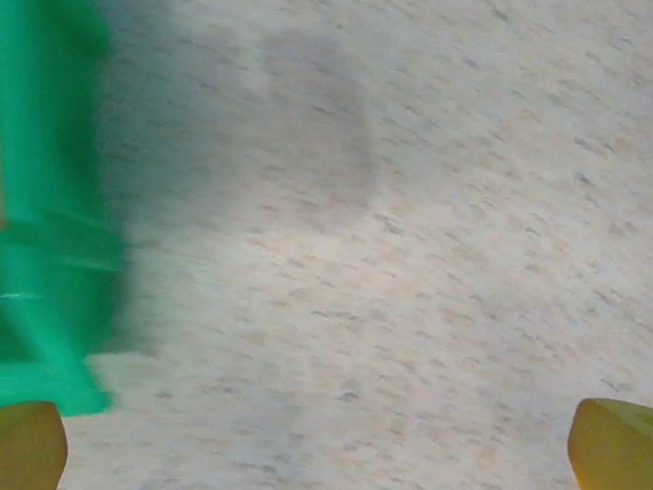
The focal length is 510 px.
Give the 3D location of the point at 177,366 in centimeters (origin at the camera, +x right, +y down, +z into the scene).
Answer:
(-6.0, 4.9, 20.3)

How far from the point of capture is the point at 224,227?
8.23 inches

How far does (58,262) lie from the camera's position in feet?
0.464

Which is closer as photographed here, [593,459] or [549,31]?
[593,459]

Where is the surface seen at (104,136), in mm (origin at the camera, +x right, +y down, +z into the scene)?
(-93, -46, 210)

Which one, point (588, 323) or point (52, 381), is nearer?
point (52, 381)

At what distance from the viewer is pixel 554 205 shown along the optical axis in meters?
0.218

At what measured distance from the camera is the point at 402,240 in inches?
8.37

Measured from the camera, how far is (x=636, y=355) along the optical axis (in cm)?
21.3

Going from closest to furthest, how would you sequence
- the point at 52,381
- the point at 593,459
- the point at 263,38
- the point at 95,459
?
the point at 593,459
the point at 52,381
the point at 95,459
the point at 263,38

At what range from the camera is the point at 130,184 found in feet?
0.684

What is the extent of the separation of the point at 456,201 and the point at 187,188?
0.113 meters

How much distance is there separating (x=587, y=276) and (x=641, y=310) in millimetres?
27

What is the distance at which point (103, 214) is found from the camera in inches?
8.10

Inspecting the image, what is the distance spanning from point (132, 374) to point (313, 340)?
0.242 feet

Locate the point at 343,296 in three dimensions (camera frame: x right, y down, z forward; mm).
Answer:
(7, 21, 209)

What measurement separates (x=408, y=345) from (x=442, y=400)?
2.6cm

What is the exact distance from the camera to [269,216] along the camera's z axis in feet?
0.690

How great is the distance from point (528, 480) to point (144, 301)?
17.0 cm

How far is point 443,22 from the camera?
0.223m

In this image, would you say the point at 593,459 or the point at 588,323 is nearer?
the point at 593,459

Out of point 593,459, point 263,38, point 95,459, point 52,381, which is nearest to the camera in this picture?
point 593,459

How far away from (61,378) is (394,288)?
12.5cm
